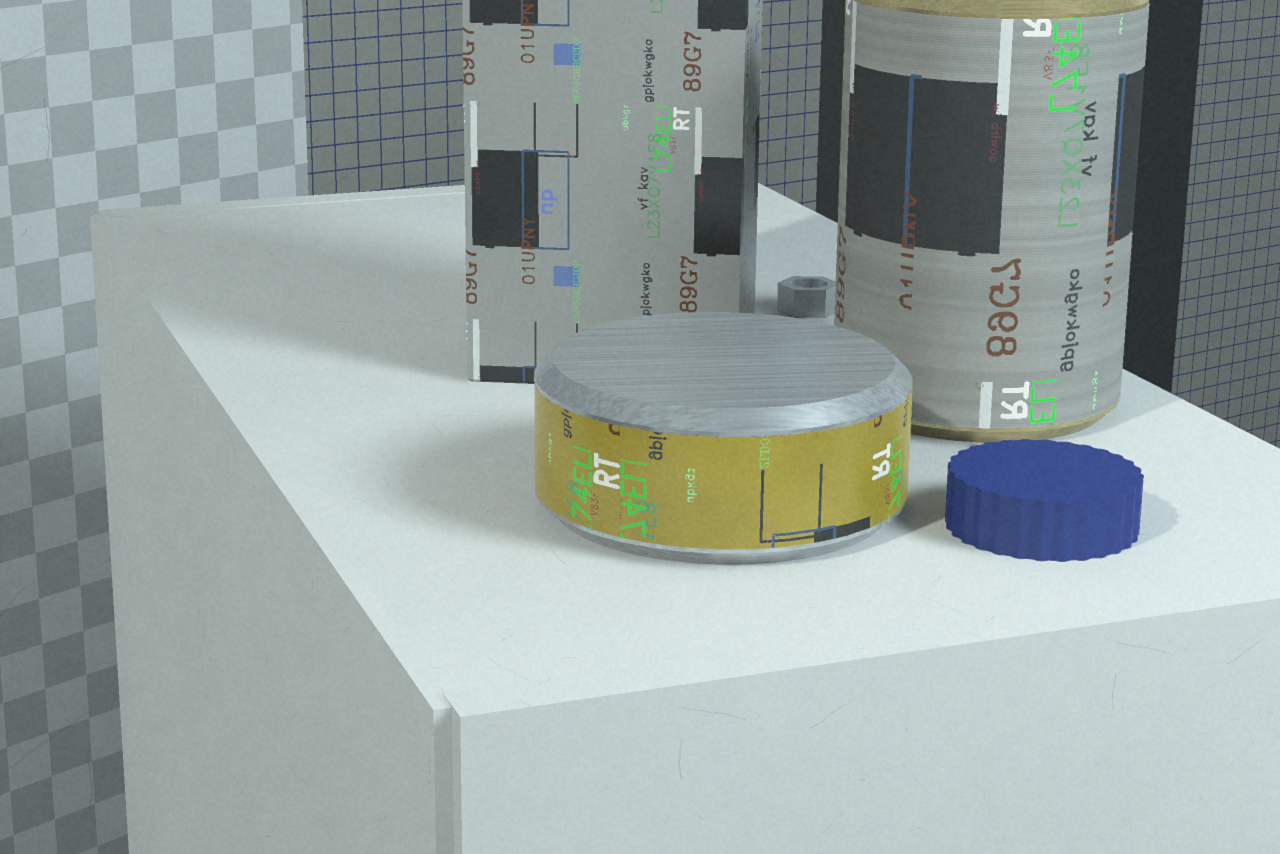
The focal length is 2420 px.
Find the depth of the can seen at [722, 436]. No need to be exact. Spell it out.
Twenty inches
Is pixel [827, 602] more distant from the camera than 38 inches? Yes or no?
No
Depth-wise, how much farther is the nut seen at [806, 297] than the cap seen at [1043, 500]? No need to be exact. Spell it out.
Seven inches
